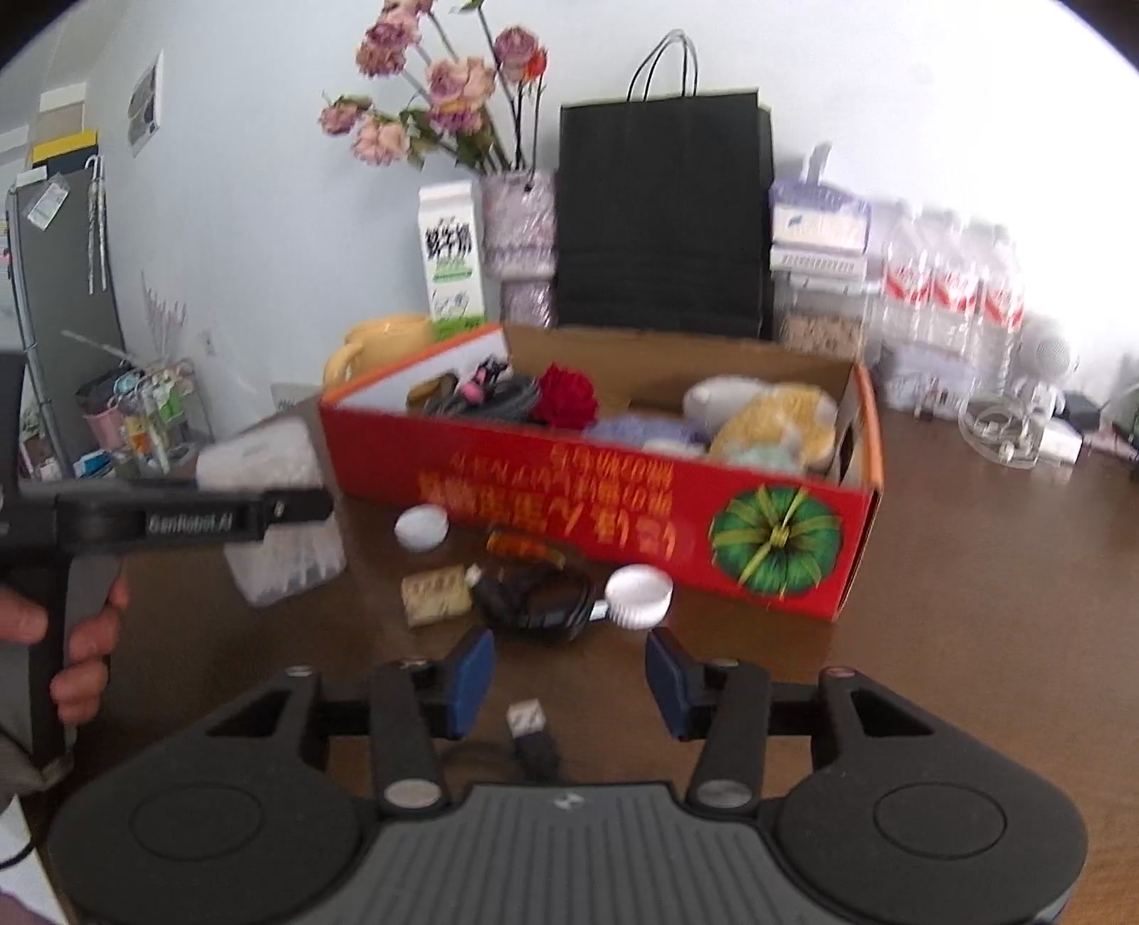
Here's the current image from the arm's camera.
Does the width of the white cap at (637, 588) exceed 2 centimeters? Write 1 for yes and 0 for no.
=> 1
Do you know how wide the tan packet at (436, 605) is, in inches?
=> 1.2 inches.
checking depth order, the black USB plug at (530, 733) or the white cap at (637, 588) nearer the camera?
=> The black USB plug.
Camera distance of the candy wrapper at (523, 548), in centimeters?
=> 26.8 centimeters.
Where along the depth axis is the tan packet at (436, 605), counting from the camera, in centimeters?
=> 23.3 centimeters.
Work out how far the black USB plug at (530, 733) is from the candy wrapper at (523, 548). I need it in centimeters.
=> 11.1 centimeters.
